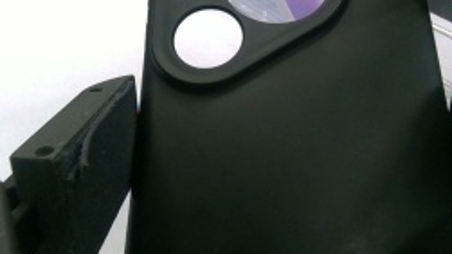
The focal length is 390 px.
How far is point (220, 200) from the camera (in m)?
0.078
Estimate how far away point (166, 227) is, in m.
0.077
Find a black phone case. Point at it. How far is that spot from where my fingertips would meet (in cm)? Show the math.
Where the fingertips would meet: pixel (287, 100), depth ≈ 11.2 cm
Black phone case: pixel (298, 209), depth ≈ 7.7 cm
Forward = object depth − fingertip depth = 7.7 − 11.2 = -3.5 cm
Right of the fingertips ≈ -0.1 cm
Down from the fingertips ≈ 2.1 cm
Total distance = √(forward² + right² + down²) = √((-3.5)² + (-0.1)² + 2.1²) = 4.1 cm
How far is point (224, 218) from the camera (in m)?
0.077
